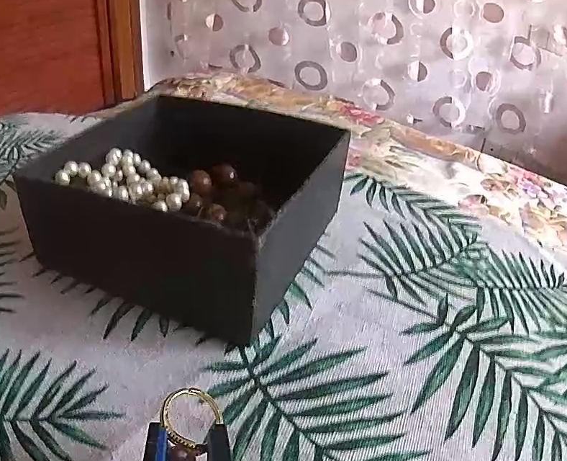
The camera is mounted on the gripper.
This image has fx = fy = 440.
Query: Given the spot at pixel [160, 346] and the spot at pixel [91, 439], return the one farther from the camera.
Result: The spot at pixel [160, 346]
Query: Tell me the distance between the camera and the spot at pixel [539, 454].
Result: Approx. 151 mm
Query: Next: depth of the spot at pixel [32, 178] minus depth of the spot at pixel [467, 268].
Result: Approx. -76 mm
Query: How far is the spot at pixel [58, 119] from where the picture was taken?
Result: Approx. 400 mm
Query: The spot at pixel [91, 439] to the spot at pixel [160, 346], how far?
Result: Approx. 51 mm
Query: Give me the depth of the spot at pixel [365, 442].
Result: Approx. 149 mm
